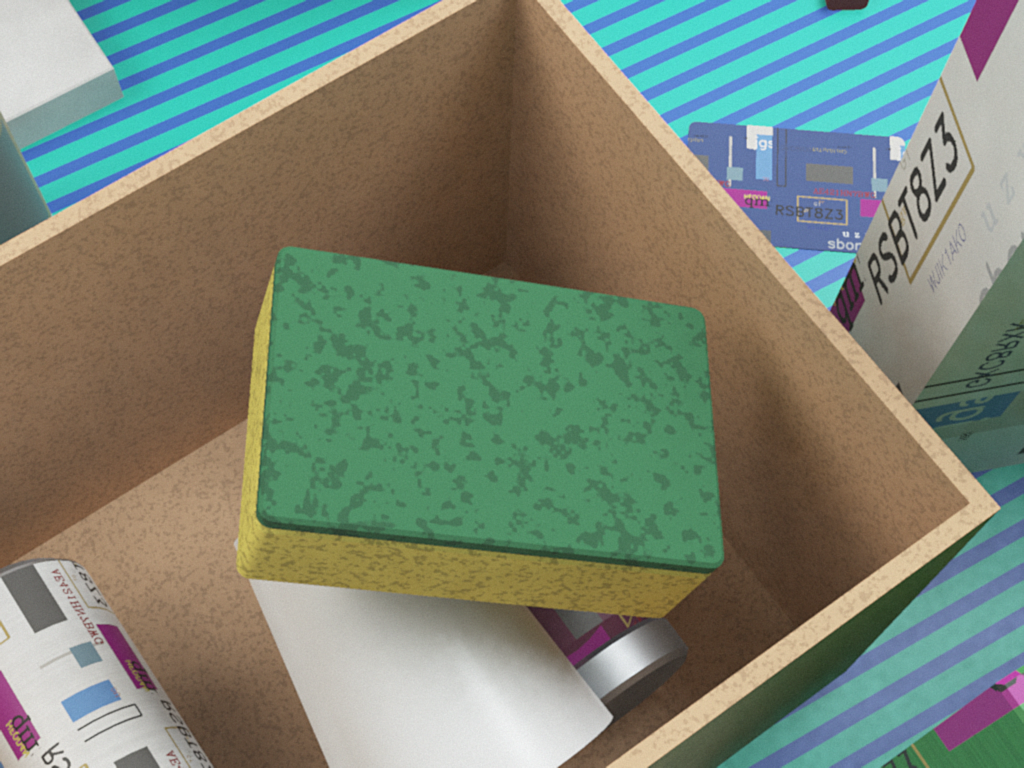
the surface at (260, 272) depth value (cm): 47.9
the card at pixel (800, 180) depth estimate (cm): 60.6
the sponge at pixel (477, 439) camera depth (cm): 37.2
the surface at (503, 624) camera distance (cm): 41.8
real distance the card at pixel (800, 180) to the sponge at pixel (477, 439) (cm): 28.0
range to the surface at (233, 239) (cm): 45.3
depth to the surface at (866, 306) (cm): 50.5
